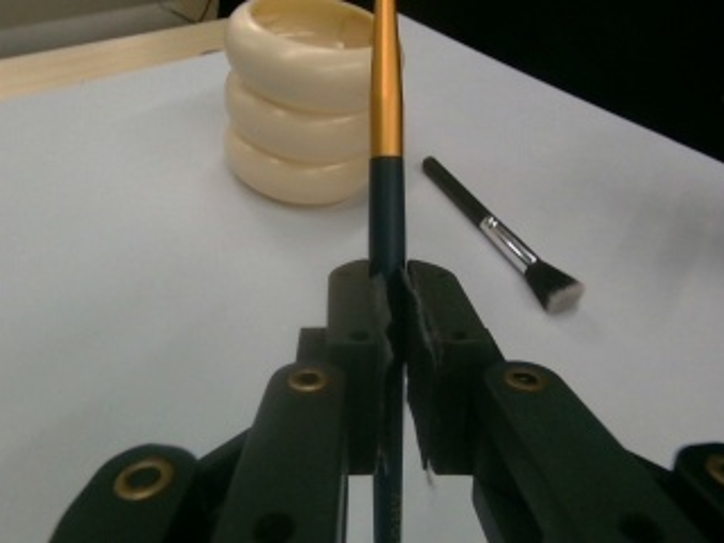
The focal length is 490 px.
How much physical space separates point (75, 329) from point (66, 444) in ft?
0.183

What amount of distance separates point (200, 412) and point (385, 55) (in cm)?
16.4

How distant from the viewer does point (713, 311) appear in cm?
32.1

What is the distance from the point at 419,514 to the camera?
193 millimetres

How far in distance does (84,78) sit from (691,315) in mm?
487

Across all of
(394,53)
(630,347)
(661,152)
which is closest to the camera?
(394,53)

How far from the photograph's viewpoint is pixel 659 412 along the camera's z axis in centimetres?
25.4

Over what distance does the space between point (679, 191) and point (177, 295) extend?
413 mm

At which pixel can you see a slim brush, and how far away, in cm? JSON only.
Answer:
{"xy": [383, 136], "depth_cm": 9.4}

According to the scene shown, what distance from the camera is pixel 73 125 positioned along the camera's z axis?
319 mm

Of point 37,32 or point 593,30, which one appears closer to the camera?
point 593,30

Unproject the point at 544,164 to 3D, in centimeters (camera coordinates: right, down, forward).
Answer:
(15.0, -8.9, 41.2)

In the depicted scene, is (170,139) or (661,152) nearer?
(170,139)

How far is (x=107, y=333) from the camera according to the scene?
21.8 centimetres

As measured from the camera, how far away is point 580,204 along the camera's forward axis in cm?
37.8

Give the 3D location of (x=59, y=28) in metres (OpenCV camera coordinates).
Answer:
(-0.838, -0.675, 1.308)

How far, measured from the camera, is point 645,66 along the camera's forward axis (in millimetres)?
785

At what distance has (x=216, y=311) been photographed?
0.786ft
